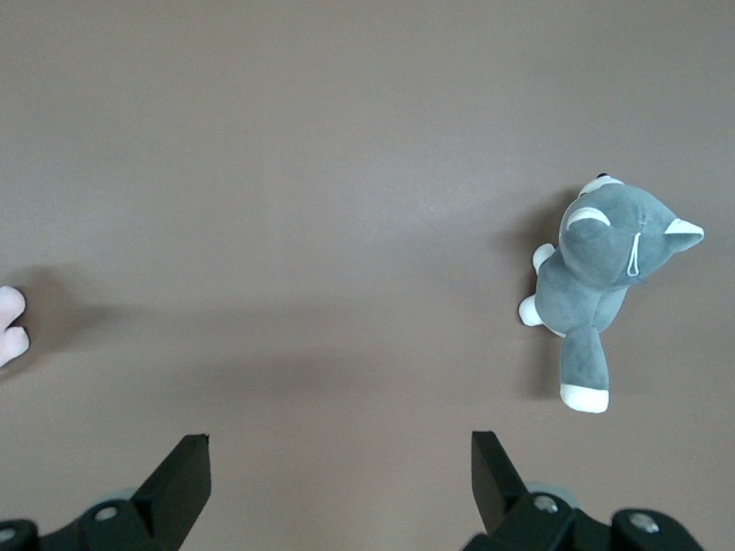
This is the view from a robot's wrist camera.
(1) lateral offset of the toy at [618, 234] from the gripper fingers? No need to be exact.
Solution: Right by 27 centimetres.
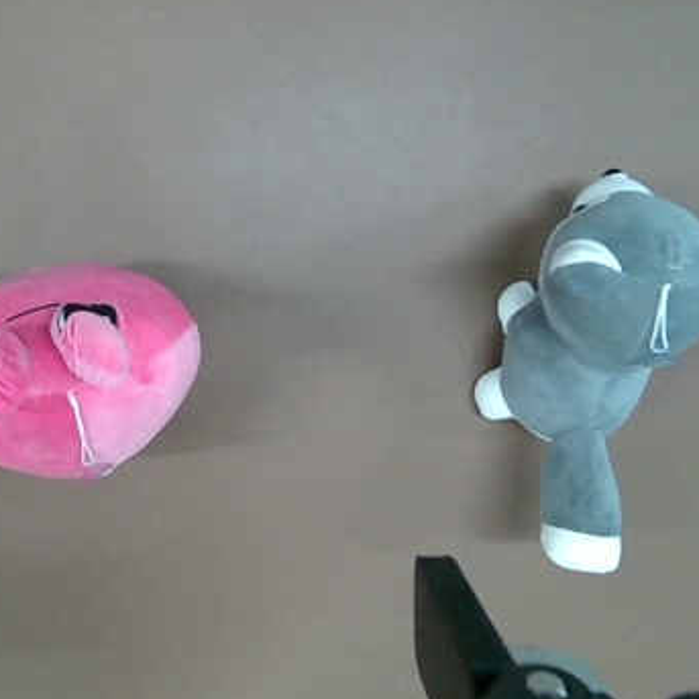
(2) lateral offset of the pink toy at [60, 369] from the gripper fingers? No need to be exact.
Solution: Left by 9 centimetres.
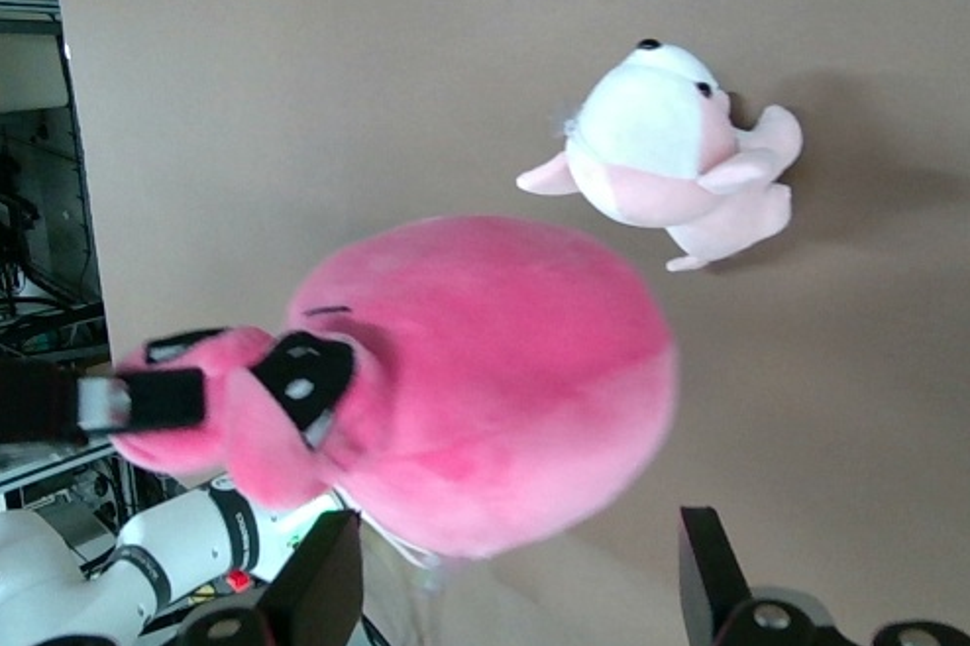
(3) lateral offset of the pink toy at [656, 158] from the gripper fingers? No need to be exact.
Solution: Right by 6 centimetres.
